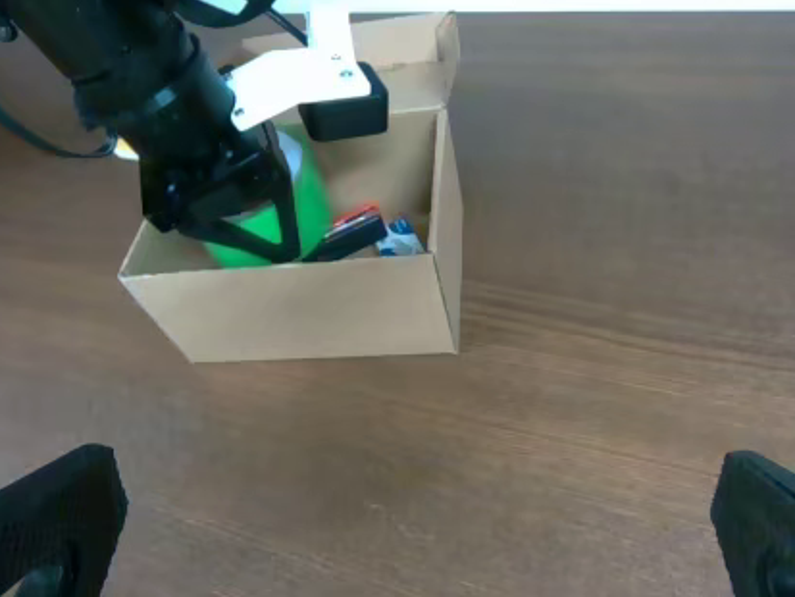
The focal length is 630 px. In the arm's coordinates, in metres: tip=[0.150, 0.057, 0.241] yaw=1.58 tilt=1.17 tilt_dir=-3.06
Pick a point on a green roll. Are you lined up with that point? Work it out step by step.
Green roll: pixel (316, 203)
Spot straight below the gripper: below the image
Offset right in the image ≈ -0.103 m
Offset up in the image ≈ 0.262 m
Image right, in the arm's axes = (cos(yaw), sin(yaw)) = (cos(1.58), sin(1.58)) = (-0.009, 1.000)
Image up, in the arm's axes = (-sin(yaw), cos(yaw)) = (-1.000, -0.009)
Move = offset right * image right + offset up * image up = -0.103 * (-0.009, 1.000) + 0.262 * (-1.000, -0.009) = (-0.261, -0.105) m
Target = tip + move = (0.150, 0.057) + (-0.261, -0.105) = (-0.111, -0.048) m
Length of the move = sqrt((-0.261)^2 + (-0.105)^2) = 0.281 m
Lined up (within 0.02 m)? 0.281 >= 0.02, so no
